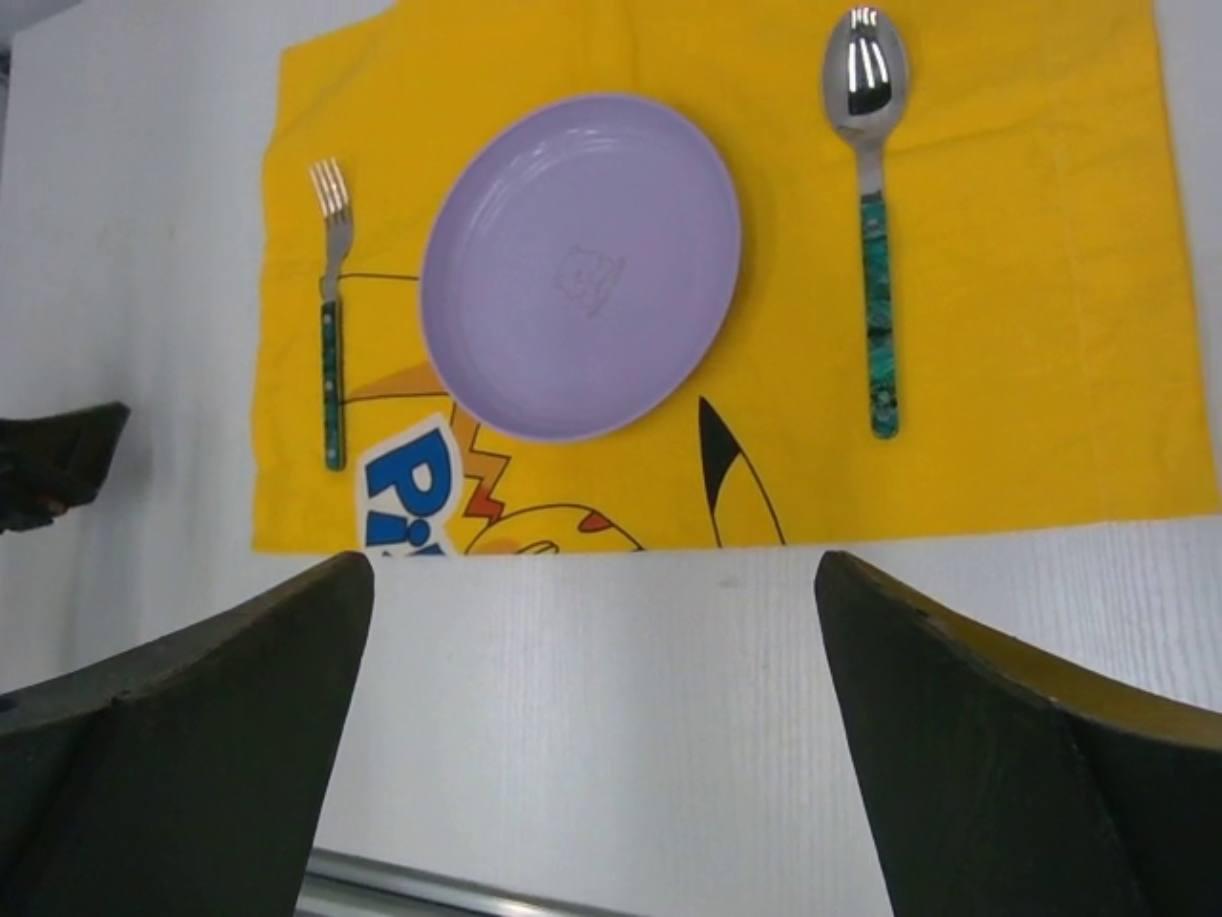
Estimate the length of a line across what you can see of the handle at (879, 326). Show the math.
Real span ≈ 12.3 cm
Opposite edges: (871, 194), (886, 438)
Span in pixels = sqrt((886 - 871)^2 + (438 - 194)^2) = 244 px
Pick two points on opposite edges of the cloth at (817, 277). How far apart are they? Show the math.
Real span ≈ 55.3 cm
Opposite edges: (264, 277), (1188, 277)
Span in pixels = 1188 - 264 = 924 px
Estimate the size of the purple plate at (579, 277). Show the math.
Real span ≈ 19.9 cm
Opposite edges: (500, 428), (662, 105)
Span in pixels = sqrt((662 - 500)^2 + (428 - 105)^2) = 361 px
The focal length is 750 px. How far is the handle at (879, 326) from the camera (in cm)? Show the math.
Depth = focal length * real span / span in pixels = 750 * 12.3 / 244 = 37.8 cm
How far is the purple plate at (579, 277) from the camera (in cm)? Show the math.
Depth = focal length * real span / span in pixels = 750 * 19.9 / 361 = 41.3 cm
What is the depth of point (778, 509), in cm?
37.8
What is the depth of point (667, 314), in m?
0.408
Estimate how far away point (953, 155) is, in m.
0.359
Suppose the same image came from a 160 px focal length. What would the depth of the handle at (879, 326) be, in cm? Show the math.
Depth = focal length * real span / span in pixels = 160 * 12.3 / 244 = 8.1 cm
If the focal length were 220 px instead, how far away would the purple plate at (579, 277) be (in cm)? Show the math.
Depth = focal length * real span / span in pixels = 220 * 19.9 / 361 = 12.1 cm
